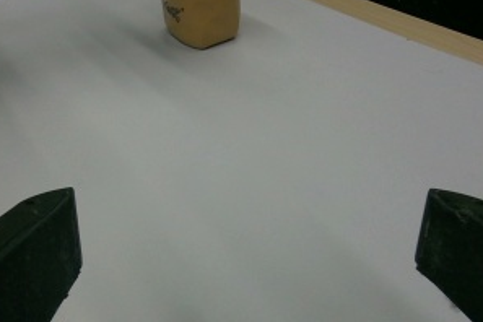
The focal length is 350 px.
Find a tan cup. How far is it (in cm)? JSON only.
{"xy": [199, 4], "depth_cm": 32.0}
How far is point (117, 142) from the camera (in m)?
0.263
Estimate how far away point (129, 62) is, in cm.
34.0
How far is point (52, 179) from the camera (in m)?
0.238
